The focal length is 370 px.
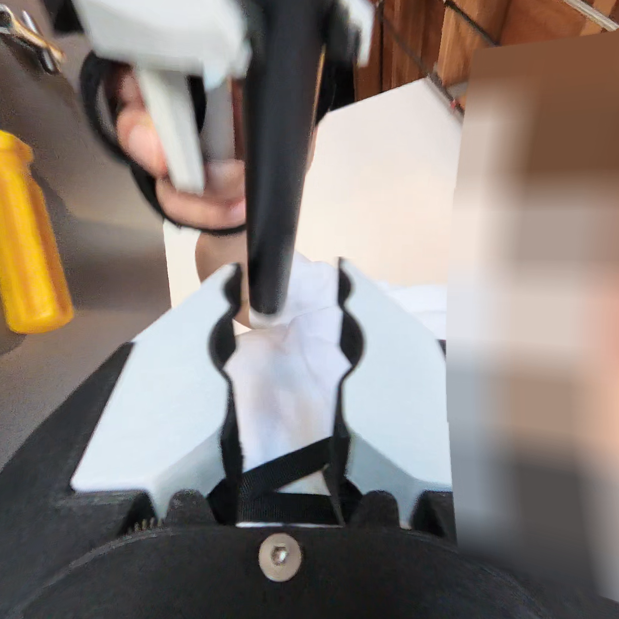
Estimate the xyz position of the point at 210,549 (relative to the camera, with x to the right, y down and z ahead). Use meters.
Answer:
(-0.014, 0.033, 0.051)

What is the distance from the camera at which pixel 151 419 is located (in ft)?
0.241

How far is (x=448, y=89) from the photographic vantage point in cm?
333.1

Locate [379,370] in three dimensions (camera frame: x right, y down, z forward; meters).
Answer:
(0.016, 0.014, 0.086)

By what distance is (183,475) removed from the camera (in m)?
0.067

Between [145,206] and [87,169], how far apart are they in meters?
0.072

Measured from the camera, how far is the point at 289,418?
25.1cm

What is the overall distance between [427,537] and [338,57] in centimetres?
7.6

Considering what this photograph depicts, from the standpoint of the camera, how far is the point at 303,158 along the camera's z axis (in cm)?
8.4

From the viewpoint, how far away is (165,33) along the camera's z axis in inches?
2.64

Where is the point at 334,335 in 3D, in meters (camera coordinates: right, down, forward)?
(0.020, 0.020, 0.300)

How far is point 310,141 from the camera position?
0.081 meters

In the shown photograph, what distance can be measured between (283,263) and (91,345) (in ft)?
0.311

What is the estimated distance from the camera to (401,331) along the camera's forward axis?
0.098m

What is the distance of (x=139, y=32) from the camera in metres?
0.072

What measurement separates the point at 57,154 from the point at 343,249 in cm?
253.7
